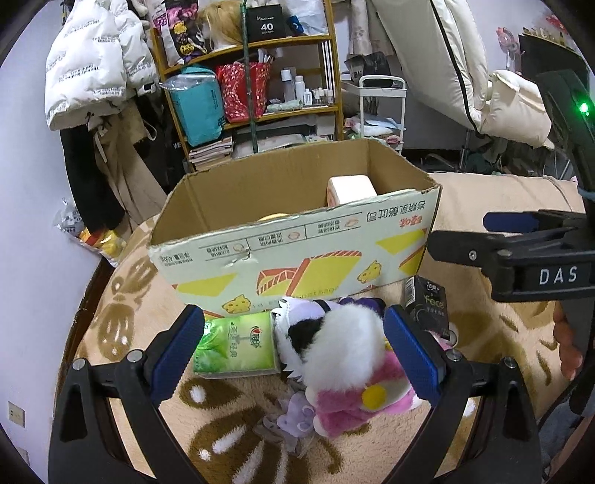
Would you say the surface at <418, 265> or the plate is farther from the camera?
No plate in view
Estimate the real-world distance between the surface at <198, 416> and the pink plush located at <346, 357>.
15.8 cm
Are the camera and the surface at <415, 64> less than 30 cm apart?
No
What depth would a depth sensor at the camera report for the surface at <452, 225>?
28.6 cm
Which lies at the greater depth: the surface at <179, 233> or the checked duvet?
Not visible
Where along the depth axis is the green pack, counting from the camera?
17.2 cm
